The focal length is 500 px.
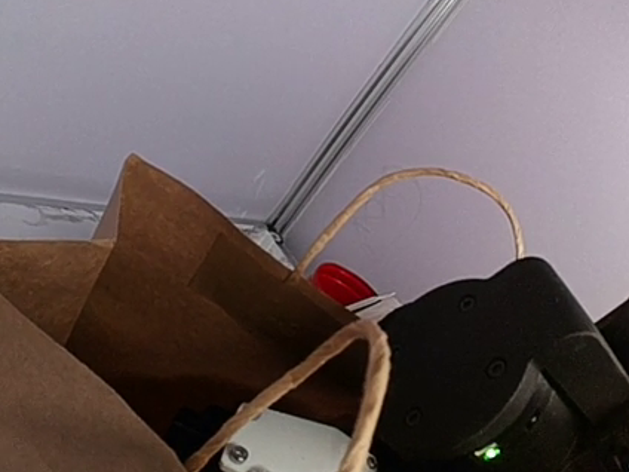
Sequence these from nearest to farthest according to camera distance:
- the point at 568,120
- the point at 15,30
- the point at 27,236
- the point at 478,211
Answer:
the point at 15,30
the point at 27,236
the point at 568,120
the point at 478,211

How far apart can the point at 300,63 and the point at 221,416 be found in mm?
635

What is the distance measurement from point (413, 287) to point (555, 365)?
69.7 centimetres

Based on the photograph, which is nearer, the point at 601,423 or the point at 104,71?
the point at 601,423

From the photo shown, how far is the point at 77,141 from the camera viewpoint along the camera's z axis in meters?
0.609

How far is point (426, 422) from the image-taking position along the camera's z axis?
0.419ft

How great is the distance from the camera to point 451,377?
0.431 ft

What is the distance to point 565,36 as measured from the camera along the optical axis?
0.657m

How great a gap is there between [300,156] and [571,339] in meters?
0.803

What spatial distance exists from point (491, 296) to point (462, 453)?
0.152ft

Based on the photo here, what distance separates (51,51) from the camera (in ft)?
1.639

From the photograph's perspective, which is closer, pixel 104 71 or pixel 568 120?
pixel 104 71

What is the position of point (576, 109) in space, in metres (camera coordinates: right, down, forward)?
(0.381, -0.185, 0.647)

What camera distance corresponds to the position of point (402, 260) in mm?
821

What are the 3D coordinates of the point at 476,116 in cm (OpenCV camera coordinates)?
(25.7, -18.9, 75.0)

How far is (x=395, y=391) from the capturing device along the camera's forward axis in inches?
5.56

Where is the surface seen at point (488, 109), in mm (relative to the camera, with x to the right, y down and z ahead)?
(273, -199, 737)

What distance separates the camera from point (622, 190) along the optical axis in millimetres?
603

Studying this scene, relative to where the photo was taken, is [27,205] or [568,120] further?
[568,120]

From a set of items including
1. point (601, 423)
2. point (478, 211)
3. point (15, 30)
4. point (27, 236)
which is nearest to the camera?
point (601, 423)

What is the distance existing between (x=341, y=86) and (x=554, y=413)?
0.759 m

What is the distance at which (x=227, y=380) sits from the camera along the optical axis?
208 millimetres

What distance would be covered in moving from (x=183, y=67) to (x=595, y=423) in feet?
2.050
